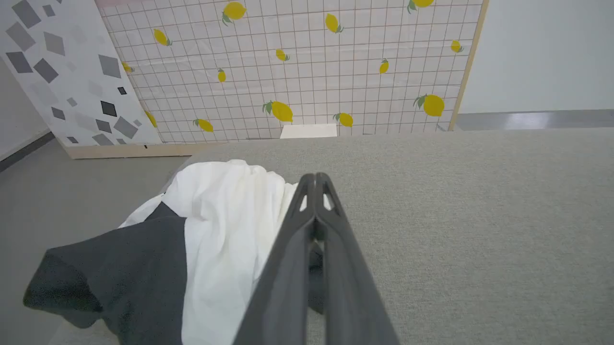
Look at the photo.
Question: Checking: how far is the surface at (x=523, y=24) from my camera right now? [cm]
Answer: Roughly 86.0 centimeters from the viewpoint.

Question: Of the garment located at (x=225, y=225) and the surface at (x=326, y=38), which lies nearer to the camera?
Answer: That's the garment located at (x=225, y=225).

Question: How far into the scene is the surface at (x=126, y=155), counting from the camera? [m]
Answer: Roughly 1.133 meters.

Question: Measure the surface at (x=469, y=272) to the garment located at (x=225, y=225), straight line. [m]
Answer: Somewhere around 0.224 meters.

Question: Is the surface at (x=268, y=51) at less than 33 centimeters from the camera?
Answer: nope

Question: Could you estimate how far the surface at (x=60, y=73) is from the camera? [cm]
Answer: That's 89.0 centimeters.

